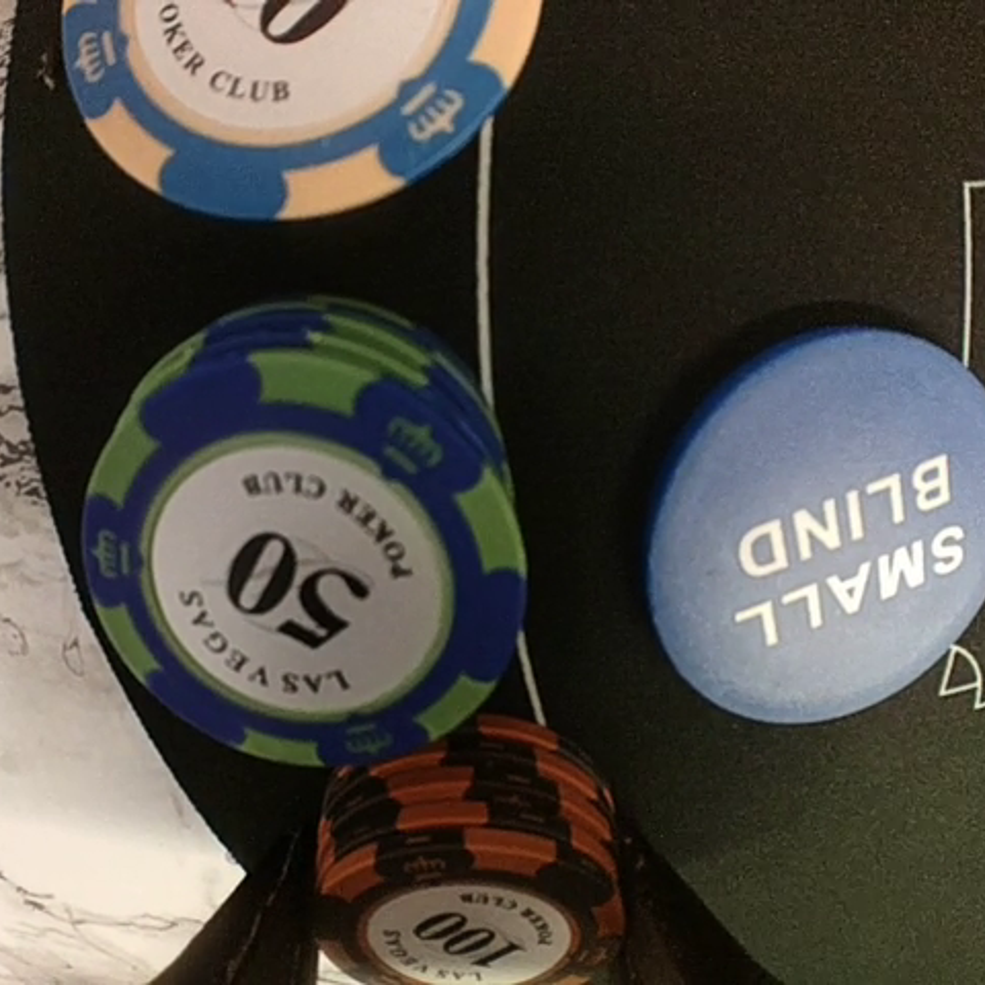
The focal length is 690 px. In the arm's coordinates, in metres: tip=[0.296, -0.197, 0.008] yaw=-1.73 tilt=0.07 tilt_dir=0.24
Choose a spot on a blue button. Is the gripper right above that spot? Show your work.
Blue button: pixel (836, 501)
Spot straight below the gripper: (460, 866)
Gap right in the image ≈ 0.040 m
Gap up in the image ≈ 0.059 m
Image right, in the arm's axes = (cos(yaw), sin(yaw)) = (cos(-1.73), sin(-1.73)) = (-0.159, -0.987)
Image up, in the arm's axes = (-sin(yaw), cos(yaw)) = (0.987, -0.159)
Move = gap right × image right + gap up × image up = 0.040 × (-0.159, -0.987) + 0.059 × (0.987, -0.159) = (0.052, -0.049) m
Goal = tip + move = (0.296, -0.197) + (0.052, -0.049) = (0.348, -0.246) m
Length of the move = √(0.052² + (-0.049)²) = 0.071 m
Lined up (within 0.02 m)? 0.071 ≥ 0.02, so no
